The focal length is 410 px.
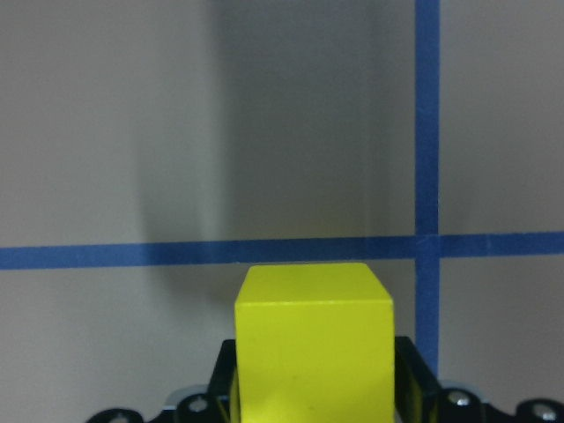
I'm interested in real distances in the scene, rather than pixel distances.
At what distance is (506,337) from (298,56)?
149 mm

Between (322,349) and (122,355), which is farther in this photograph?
(122,355)

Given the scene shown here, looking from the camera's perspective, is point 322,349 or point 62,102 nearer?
point 322,349

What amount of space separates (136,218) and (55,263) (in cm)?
4.1

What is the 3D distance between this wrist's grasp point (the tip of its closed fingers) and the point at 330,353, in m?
0.034

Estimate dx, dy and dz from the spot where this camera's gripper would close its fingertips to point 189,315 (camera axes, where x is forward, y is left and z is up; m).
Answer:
(0.019, 0.054, 0.013)

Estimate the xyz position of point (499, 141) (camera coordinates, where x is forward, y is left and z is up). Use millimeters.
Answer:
(169, -89, 30)

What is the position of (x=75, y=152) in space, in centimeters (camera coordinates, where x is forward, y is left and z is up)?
(17.3, 8.8, 2.6)

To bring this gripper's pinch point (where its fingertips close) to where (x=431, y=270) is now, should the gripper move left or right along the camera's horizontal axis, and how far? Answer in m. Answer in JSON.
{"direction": "right", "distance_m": 0.051}

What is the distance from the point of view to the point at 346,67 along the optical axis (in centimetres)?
16.7

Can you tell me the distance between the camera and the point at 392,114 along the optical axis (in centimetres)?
16.8

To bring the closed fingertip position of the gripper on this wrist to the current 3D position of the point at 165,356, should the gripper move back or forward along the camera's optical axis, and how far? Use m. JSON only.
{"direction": "forward", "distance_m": 0.021}

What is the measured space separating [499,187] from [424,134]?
39mm

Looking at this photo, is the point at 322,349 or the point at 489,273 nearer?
the point at 322,349

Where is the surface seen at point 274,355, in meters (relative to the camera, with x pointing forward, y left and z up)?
(0.129, 0.003, -0.045)

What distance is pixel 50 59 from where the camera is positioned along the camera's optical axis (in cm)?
16.8

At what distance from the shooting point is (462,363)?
0.179 meters

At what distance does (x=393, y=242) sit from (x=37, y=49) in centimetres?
16.9

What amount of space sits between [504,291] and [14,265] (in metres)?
0.213

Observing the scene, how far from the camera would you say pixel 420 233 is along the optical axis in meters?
0.174

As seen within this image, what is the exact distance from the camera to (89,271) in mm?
178

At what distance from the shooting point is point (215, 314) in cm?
17.9

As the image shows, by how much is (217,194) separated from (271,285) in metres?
0.050

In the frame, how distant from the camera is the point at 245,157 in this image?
0.563 ft

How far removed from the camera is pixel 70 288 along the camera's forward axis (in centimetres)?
17.9
